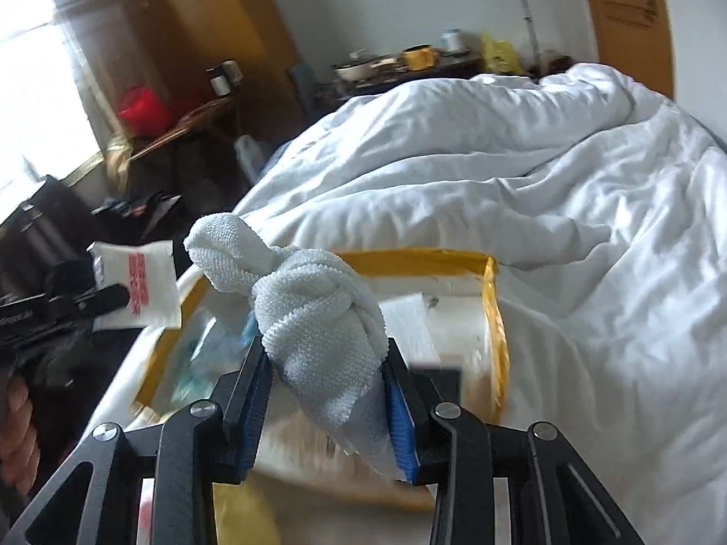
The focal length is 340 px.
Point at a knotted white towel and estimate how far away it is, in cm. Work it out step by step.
Location: (310, 297)
Edge pixels: (276, 368), (374, 296)
Span in the image = √((374 - 276)² + (368 - 296)²) = 122 px
Actual span ≈ 3.9 cm
Depth = focal length × actual span / span in the image = 340 × 3.9 / 122 = 10.9 cm
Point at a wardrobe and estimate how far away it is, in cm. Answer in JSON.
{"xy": [217, 19], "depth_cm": 169.7}
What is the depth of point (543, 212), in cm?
43.8
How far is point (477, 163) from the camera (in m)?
0.52
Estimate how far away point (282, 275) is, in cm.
10.1
